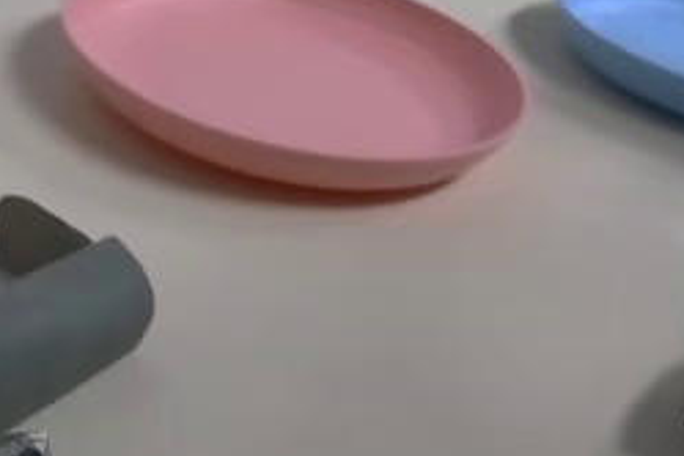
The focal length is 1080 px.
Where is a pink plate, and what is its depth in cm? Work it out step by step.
Position in the image: (292, 72)
Edges: (68, 28), (517, 118)
Span in pixels = sqrt((517 - 68)^2 + (118 - 28)^2) = 458 px
Physical span ≈ 18.3 cm
Distance = focal length * physical span / span in pixels = 1080 * 18.3 / 458 = 43.2 cm
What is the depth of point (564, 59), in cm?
54.4
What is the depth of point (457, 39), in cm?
48.2
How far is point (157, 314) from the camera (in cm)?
31.0
